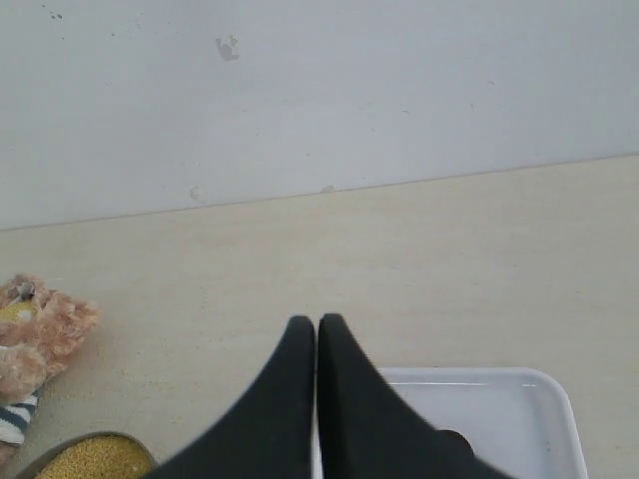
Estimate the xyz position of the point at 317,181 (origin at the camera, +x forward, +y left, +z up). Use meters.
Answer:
(0.704, 0.001, 0.053)

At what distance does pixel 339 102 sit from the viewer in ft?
2.040

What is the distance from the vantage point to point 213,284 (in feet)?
2.022

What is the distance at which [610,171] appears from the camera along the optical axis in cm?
59.6

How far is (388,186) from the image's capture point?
0.694 m

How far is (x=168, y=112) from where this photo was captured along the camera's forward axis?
664 mm

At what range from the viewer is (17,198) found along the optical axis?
0.803m

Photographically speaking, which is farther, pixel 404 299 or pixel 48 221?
pixel 48 221

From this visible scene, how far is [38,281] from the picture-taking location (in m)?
0.560

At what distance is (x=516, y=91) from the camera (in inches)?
23.00

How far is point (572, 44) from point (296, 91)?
1.041 feet

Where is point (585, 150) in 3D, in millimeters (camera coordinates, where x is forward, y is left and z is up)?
(620, -334, 85)

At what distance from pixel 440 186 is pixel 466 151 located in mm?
56

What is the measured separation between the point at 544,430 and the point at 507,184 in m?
0.333

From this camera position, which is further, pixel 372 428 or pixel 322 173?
pixel 322 173

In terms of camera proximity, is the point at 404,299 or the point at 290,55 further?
the point at 290,55

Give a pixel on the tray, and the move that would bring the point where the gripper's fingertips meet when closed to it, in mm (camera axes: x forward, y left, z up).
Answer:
(499, 400), offset (280, -147, -116)

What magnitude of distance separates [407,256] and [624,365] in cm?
23.2
